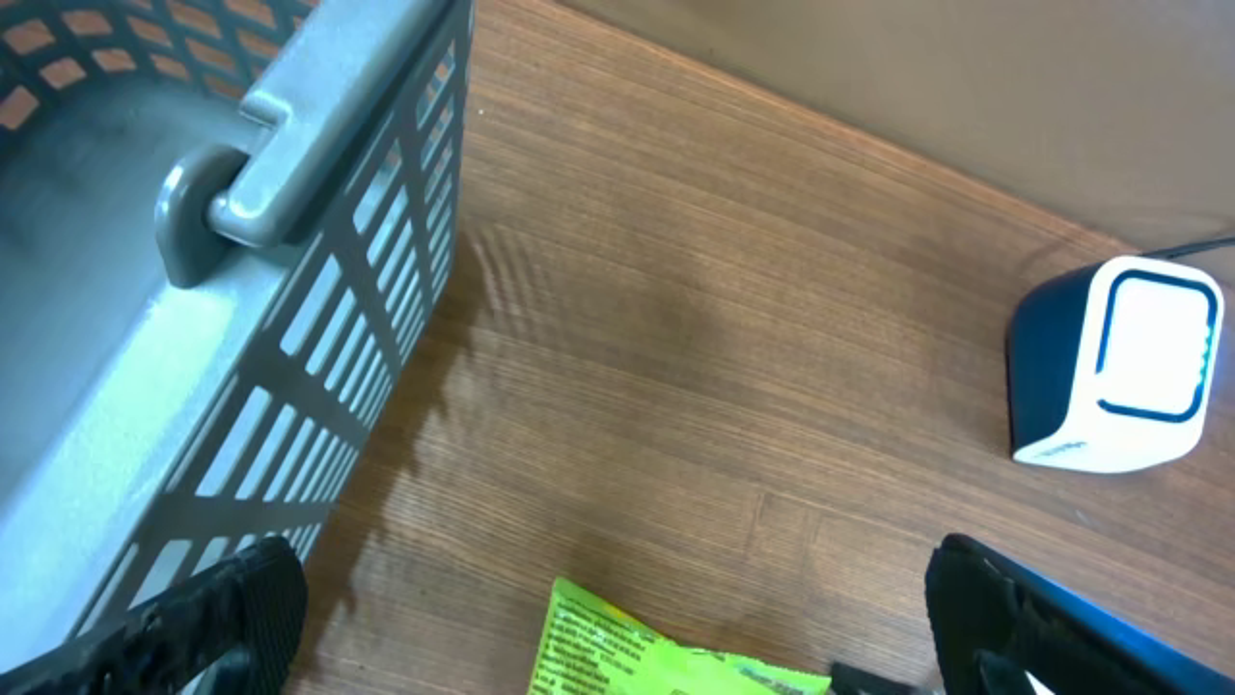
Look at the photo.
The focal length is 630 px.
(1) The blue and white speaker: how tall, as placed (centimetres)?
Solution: 9.1 centimeters.
